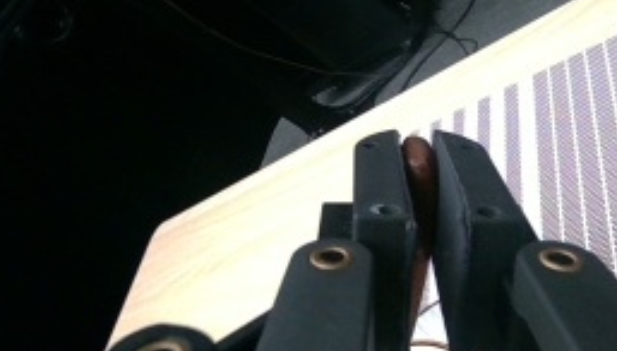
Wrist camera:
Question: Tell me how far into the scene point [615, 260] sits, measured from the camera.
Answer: 0.239 m

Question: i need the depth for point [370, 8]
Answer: 1.611 m

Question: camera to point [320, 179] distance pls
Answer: 0.500 m

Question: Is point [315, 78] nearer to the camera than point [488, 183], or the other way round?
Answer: point [488, 183]

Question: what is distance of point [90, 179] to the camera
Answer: 1.385 m

